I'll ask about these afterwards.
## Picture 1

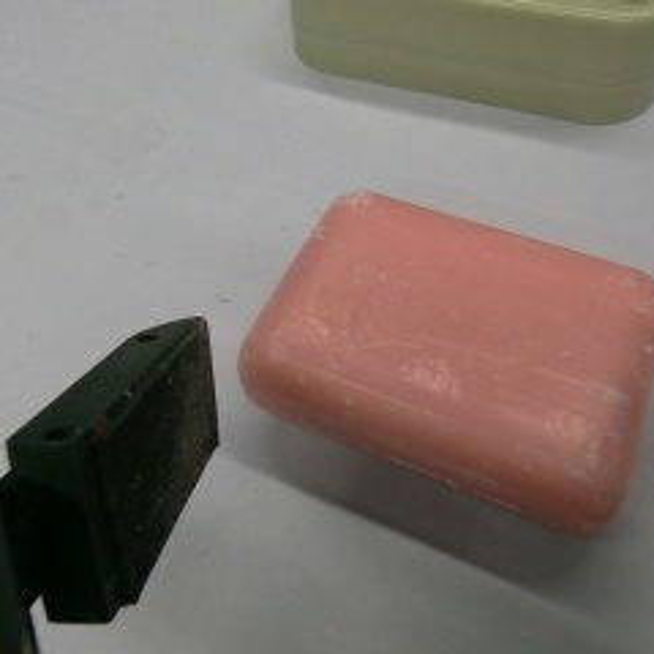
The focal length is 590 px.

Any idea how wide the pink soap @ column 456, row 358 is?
7.5 cm.
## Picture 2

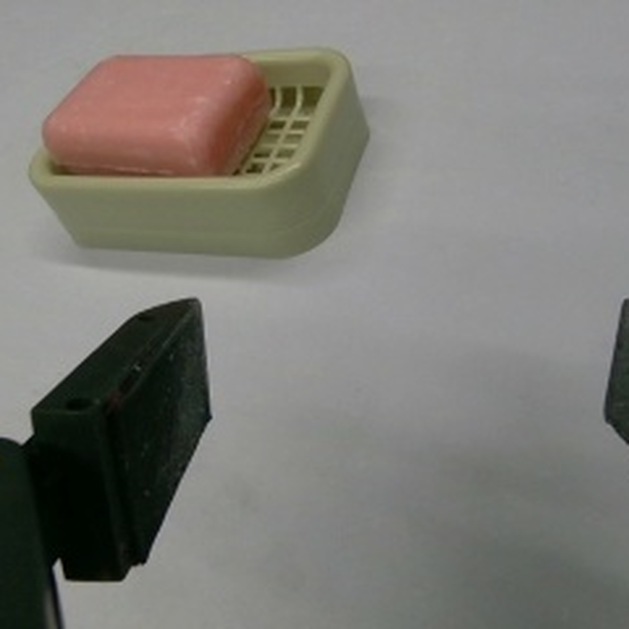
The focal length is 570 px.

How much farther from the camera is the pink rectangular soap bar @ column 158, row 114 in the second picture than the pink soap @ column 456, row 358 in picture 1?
9.0 cm.
